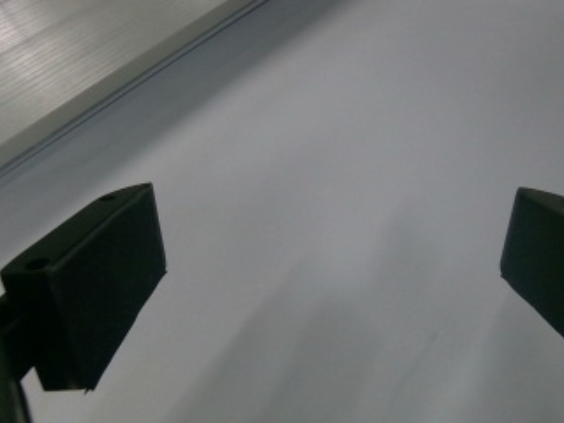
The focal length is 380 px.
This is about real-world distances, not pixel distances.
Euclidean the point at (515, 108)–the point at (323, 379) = 160 mm
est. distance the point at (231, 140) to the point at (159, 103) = 51 mm
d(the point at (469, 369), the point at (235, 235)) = 99 mm
